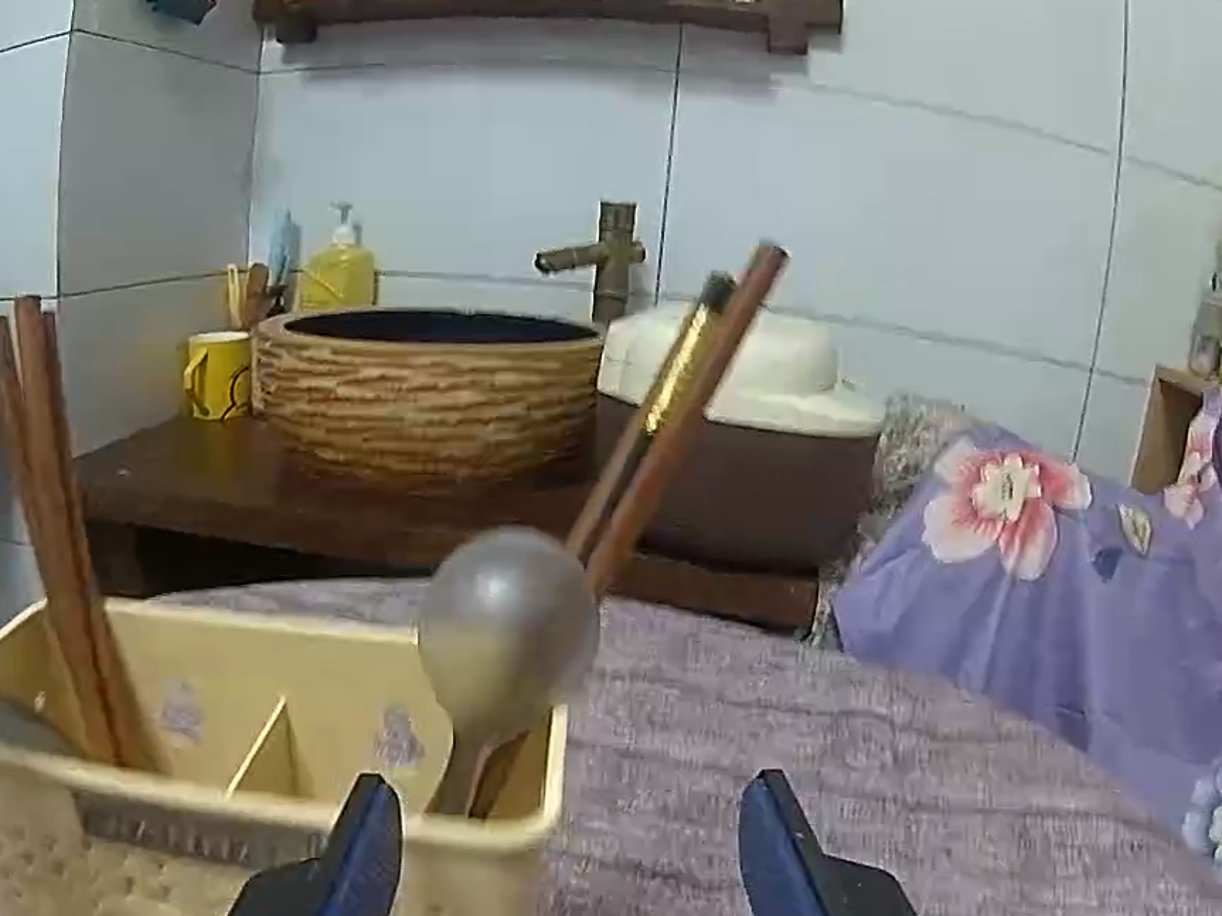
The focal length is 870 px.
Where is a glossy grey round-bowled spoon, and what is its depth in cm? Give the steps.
Pixel: (507, 619)
Opposite edges: (425, 671), (585, 671)
Span in the image = 585 - 425 = 160 px
Physical span ≈ 3.3 cm
Distance = focal length × physical span / span in the image = 870 × 3.3 / 160 = 17.9 cm
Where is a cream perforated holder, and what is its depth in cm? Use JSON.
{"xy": [98, 861], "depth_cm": 15.1}
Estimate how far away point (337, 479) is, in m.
0.81
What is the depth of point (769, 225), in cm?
101.8
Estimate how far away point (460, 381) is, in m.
0.73
